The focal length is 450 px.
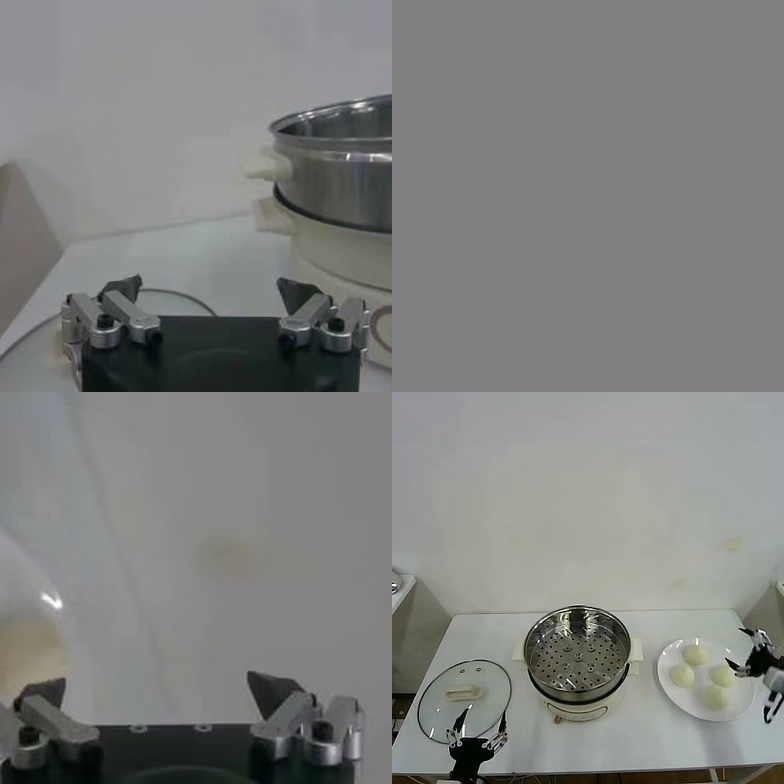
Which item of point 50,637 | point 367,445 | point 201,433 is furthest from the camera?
point 201,433

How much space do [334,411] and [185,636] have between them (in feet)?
1.05

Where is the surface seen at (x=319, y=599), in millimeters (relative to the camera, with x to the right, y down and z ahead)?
(139, 13, 532)

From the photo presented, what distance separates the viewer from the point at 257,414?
53.7 centimetres

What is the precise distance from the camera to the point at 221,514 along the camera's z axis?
1.844 feet

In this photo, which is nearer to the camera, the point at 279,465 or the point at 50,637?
the point at 50,637

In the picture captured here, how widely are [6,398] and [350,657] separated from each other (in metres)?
0.51

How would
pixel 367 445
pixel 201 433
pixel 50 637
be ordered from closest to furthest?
pixel 50 637 → pixel 367 445 → pixel 201 433

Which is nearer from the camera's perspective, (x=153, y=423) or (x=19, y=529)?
(x=19, y=529)

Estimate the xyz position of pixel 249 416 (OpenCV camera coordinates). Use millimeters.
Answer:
(62, -206, 541)

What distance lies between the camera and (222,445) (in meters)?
0.55

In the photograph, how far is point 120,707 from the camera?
1.687 feet

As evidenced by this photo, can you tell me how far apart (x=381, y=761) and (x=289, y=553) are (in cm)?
25.4

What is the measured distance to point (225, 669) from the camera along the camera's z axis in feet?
1.91

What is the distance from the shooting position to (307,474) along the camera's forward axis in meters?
0.52

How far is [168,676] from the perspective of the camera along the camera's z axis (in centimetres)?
61.3

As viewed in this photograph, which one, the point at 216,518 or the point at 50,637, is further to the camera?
the point at 216,518

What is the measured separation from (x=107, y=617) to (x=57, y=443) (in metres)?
0.24

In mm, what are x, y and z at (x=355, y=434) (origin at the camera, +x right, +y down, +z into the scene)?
(169, -166, 501)

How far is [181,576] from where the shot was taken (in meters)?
0.59

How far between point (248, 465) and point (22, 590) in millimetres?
303

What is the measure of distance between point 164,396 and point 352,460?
246 millimetres

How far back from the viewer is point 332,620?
1.734ft
